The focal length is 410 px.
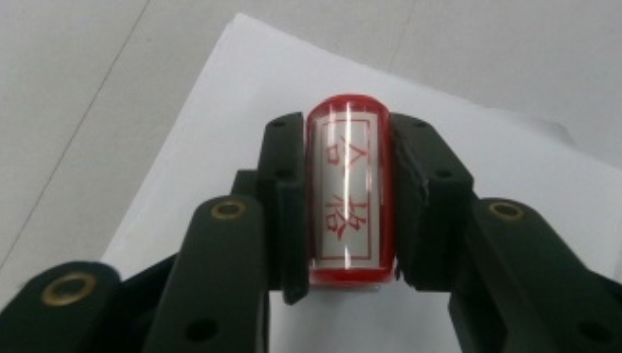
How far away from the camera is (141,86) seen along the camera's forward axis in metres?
0.143

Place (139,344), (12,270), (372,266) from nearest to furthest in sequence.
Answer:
(139,344) < (372,266) < (12,270)

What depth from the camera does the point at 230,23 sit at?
0.148 m

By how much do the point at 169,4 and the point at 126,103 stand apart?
0.040 m

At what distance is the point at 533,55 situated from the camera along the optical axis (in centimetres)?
14.8

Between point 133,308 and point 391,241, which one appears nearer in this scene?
point 133,308

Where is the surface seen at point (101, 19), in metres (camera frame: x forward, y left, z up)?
(0.149, 0.075, 0.056)

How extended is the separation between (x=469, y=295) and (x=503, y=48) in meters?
0.105

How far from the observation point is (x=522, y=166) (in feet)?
0.445

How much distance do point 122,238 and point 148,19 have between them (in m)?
0.078

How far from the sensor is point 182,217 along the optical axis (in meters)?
0.130

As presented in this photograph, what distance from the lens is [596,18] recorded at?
0.502ft

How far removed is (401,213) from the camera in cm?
9.7

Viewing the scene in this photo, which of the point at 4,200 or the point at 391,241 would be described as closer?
the point at 391,241

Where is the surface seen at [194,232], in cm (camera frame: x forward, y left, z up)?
(7.3, 2.1, -1.0)

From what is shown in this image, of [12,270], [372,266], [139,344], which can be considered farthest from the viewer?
[12,270]

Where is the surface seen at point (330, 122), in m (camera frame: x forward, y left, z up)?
(0.107, -0.005, 0.014)

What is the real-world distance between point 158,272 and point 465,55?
0.410 ft

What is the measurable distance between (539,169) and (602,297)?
0.087 metres

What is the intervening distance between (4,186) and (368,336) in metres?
0.126

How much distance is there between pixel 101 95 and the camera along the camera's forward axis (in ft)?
0.464

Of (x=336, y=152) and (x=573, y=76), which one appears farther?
(x=573, y=76)

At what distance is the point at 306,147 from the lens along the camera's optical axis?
111 mm
